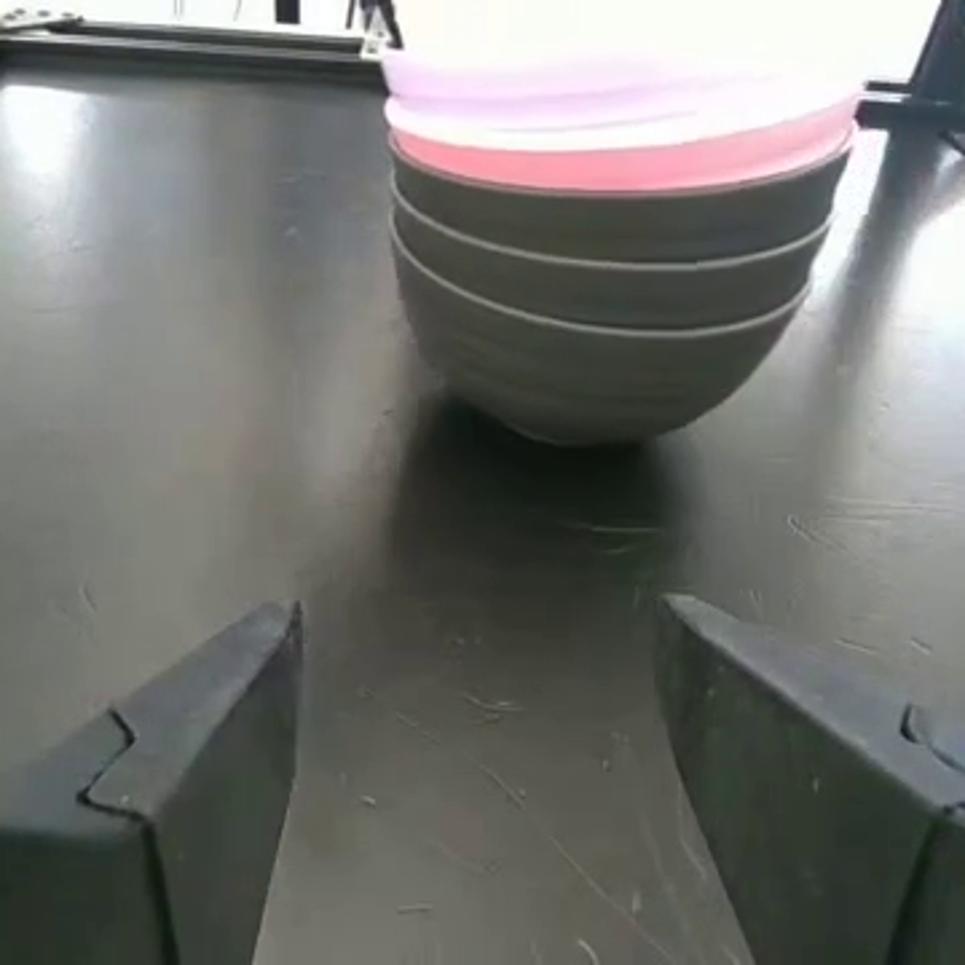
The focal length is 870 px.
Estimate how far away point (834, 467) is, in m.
0.34
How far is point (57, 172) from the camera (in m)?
0.52
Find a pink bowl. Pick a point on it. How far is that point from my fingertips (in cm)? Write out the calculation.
Where the fingertips would meet: at (483, 642), depth ~ 11.0 cm
Pink bowl: at (668, 156), depth ~ 22.3 cm
Ahead = object depth - fingertip depth = 22.3 - 11.0 = 11.3 cm
Right of the fingertips ~ 5.8 cm
Down from the fingertips ~ -10.5 cm
Straight-line distance = sqrt(ahead**2 + right**2 + down**2) = sqrt(11.3**2 + 5.8**2 + (-10.5)**2) = 16.5 cm
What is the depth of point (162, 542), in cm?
29.4
